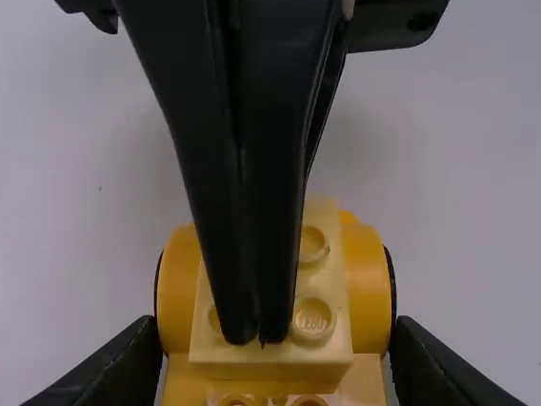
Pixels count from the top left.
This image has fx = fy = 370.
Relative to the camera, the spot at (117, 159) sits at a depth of 0.152 m.
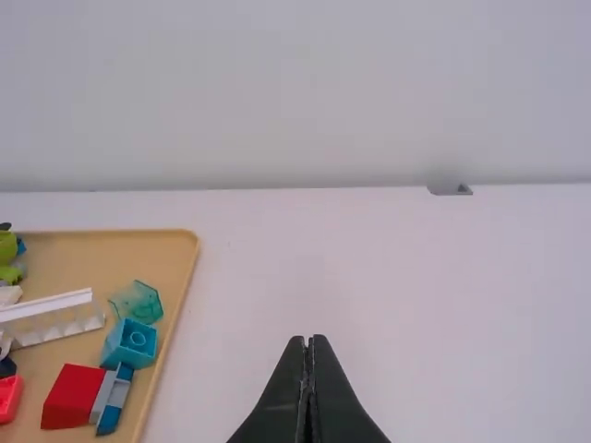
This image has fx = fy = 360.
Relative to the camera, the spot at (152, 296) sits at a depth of 0.328 m.
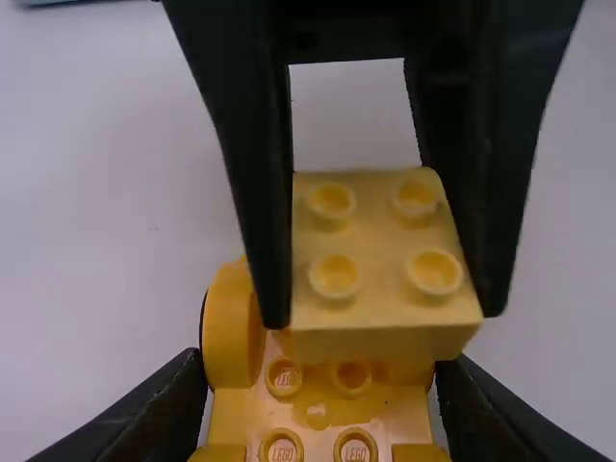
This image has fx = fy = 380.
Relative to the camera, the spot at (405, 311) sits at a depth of 0.066 m.
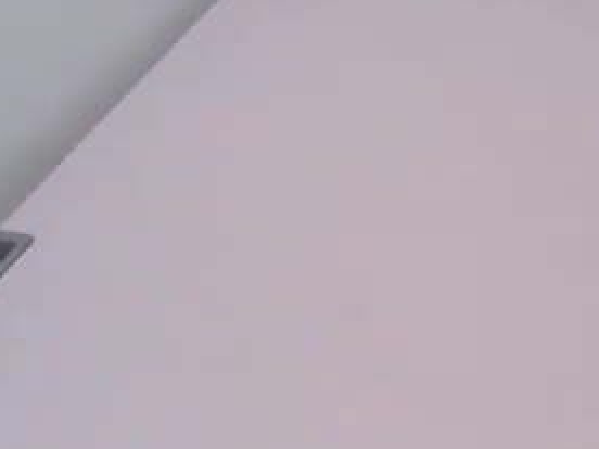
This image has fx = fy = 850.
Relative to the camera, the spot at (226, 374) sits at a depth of 0.347 m.
